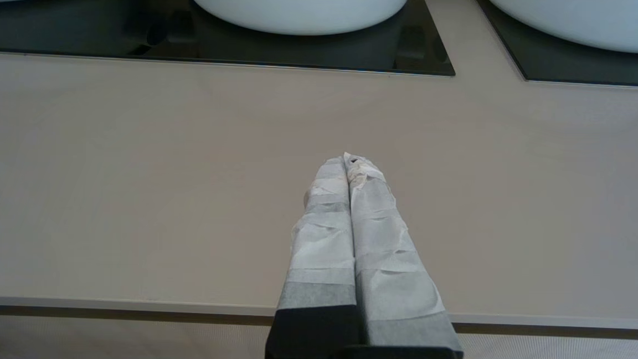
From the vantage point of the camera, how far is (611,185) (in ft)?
1.026

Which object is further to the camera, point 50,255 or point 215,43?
point 215,43

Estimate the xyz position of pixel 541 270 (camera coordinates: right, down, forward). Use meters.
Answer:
(0.162, 0.066, 0.256)

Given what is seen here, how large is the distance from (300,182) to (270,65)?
16.7 cm

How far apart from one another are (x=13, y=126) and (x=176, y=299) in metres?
0.242

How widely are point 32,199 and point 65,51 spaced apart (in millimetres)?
206

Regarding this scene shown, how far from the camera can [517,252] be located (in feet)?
0.869

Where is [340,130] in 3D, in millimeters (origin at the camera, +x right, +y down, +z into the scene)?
(20, -46, 338)

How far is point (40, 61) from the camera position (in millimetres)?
381

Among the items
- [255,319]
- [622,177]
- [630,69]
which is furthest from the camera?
[630,69]

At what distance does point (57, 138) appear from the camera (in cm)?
31.4

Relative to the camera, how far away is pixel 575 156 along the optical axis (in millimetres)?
333

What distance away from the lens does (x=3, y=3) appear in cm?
44.6

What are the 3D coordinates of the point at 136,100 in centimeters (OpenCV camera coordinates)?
(-18.0, -7.8, 35.0)

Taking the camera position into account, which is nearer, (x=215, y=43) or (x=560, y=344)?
(x=560, y=344)

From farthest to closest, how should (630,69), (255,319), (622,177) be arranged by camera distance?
1. (630,69)
2. (622,177)
3. (255,319)

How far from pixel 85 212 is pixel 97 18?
0.977 ft

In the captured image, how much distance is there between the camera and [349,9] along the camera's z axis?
1.355 feet

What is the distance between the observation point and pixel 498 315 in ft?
0.767

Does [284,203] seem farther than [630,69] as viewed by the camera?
No

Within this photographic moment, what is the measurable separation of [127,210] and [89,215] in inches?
1.04

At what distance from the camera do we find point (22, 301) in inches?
8.83

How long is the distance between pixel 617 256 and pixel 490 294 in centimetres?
11.3
